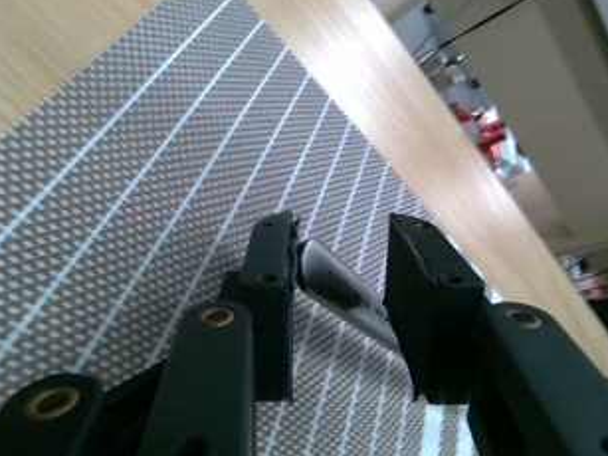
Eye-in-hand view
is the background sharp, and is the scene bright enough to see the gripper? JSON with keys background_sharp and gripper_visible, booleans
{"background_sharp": false, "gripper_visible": true}
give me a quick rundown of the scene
A black two-finger gripper is positioned over a woven, striped mat on a light wood table. A smooth silver object, possibly a utensil handle, is between the fingers. Beyond the table edge there's a blurry background with some red and white items.
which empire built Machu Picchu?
The Inca Empire built Machu Picchu.
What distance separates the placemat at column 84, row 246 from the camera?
3.6 inches
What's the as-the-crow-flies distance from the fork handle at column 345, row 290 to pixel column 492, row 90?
59.1 inches
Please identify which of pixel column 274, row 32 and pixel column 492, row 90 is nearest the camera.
pixel column 274, row 32
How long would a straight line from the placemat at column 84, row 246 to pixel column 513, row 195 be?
92.1 inches
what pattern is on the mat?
Grey weave with pale stripes
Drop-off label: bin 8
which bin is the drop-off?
Bin 8
